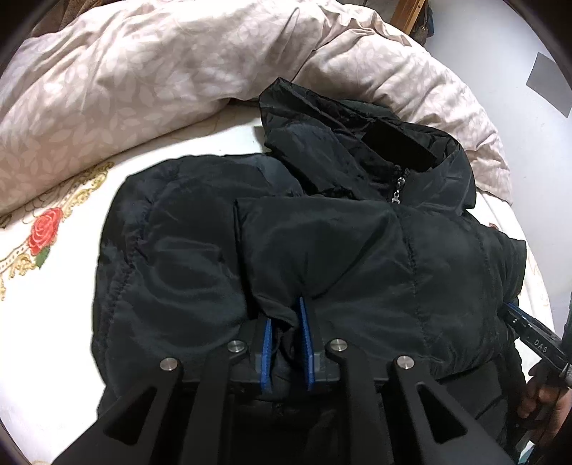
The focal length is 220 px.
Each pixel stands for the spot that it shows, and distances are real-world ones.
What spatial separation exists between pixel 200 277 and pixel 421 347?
126 millimetres

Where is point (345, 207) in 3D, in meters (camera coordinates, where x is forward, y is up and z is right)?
(0.130, 0.023, 0.038)

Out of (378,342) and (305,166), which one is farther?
(305,166)

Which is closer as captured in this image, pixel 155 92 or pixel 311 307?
pixel 311 307

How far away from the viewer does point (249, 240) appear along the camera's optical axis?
0.371 ft

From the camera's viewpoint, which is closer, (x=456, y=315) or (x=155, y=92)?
(x=456, y=315)

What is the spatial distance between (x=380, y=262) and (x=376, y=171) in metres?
0.121

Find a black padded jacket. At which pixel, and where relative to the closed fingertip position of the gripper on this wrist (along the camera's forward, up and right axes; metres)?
(321, 250), offset (-0.014, 0.032, 0.021)

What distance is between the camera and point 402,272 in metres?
0.120

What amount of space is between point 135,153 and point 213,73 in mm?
141

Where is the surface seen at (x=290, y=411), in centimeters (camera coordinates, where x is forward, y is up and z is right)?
(7.7, -7.3, 0.3)

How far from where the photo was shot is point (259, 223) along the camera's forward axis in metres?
0.117

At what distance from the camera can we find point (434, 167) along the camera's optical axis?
0.214 m

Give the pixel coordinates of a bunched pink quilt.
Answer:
(178, 64)

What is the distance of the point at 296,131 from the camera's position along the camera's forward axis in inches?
7.52

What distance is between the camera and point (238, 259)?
0.113 metres

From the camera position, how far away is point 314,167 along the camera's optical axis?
18.5cm

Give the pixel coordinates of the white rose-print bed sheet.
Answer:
[53,304]

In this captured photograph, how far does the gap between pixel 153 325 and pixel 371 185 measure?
0.690 ft

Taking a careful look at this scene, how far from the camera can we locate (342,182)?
18.5cm
